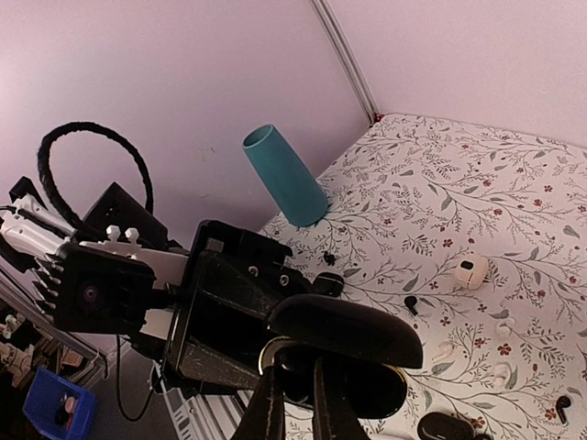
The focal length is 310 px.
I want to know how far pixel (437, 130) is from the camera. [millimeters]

It's roughly 668 millimeters from the lens.

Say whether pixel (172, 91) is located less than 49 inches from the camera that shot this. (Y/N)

Y

